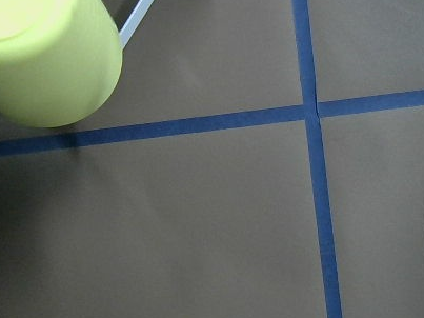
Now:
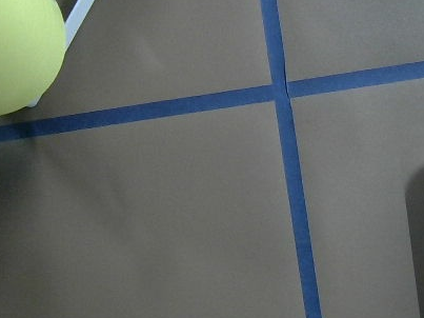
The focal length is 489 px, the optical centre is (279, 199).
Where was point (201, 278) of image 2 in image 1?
[230, 285]
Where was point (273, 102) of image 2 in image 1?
[303, 121]
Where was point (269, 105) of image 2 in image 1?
[300, 124]
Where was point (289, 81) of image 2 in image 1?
[319, 102]
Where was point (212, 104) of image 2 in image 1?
[246, 121]
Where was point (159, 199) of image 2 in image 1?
[193, 209]
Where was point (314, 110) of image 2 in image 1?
[341, 129]
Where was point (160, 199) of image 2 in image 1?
[194, 209]
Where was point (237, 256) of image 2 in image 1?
[264, 265]
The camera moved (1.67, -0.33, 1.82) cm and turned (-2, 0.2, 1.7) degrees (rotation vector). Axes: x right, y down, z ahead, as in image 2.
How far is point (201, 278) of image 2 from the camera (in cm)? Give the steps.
In image 1: (230, 285)
Lens distortion: small
With the camera's turn undone = (230, 285) rotated by (2, -0.2, -1.7) degrees = (231, 269)
Shift in x = 231 - 201 = 30 px
Pixels from centre = 231 - 279 = -48 px
Depth = (focal length · move right - pixels from centre · move ahead) / shift = (489 · 1.67 - (-48) · 1.82) / 30 = (816.63 - (-87.36)) / 30 = 903.99 / 30 = 30.1 cm
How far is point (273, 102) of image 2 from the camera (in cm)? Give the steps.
In image 1: (303, 121)
Lens distortion: small
With the camera's turn undone = (303, 121) rotated by (2, -0.2, -1.7) degrees = (299, 103)
Shift in x = 299 - 273 = 26 px
Pixels from centre = 299 - 279 = 20 px
Depth = (focal length · move right - pixels from centre · move ahead) / shift = (489 · 1.67 - 20 · 1.82) / 26 = (816.63 - 36.4) / 26 = 780.23 / 26 = 30.0 cm
